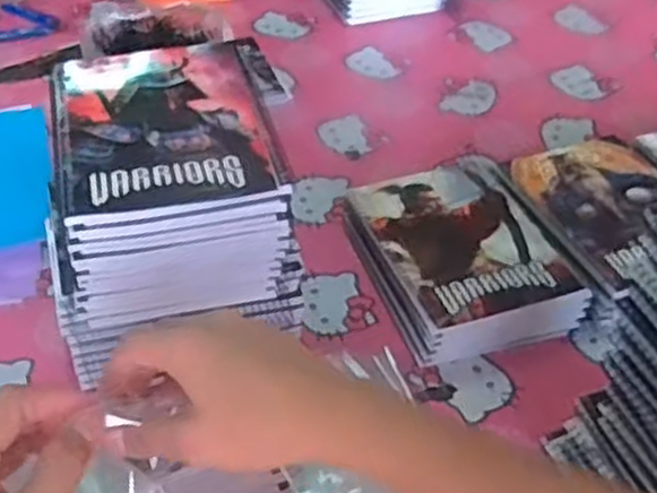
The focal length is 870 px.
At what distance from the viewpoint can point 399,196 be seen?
89.3cm

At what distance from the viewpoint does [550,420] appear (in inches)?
30.26

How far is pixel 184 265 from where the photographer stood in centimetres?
65.0

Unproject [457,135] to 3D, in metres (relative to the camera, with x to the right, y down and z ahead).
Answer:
(0.155, -0.136, 1.073)

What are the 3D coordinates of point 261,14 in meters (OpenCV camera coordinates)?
(-0.099, -0.342, 1.265)

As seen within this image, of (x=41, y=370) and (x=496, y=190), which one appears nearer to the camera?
(x=41, y=370)

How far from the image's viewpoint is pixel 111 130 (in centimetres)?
64.7

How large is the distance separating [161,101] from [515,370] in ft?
1.310

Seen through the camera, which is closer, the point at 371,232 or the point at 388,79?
the point at 371,232

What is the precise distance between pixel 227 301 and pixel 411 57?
0.641 meters

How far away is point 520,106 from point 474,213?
0.307 metres

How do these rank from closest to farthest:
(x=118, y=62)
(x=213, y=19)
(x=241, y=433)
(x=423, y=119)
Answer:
(x=241, y=433)
(x=118, y=62)
(x=213, y=19)
(x=423, y=119)

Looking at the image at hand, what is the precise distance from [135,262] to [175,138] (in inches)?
3.88

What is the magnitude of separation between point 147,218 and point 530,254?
39.8 cm

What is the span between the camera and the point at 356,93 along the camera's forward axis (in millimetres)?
1143

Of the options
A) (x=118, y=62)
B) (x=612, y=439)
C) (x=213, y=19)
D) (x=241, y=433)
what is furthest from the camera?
(x=213, y=19)

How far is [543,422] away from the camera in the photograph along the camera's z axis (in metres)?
0.768

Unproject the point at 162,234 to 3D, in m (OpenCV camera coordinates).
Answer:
(-0.120, -0.009, 0.617)

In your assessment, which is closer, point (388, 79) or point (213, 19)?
point (213, 19)

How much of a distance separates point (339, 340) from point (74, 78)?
0.339 meters

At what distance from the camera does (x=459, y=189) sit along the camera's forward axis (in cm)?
90.3

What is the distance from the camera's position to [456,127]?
42.91 inches

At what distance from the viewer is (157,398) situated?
472mm
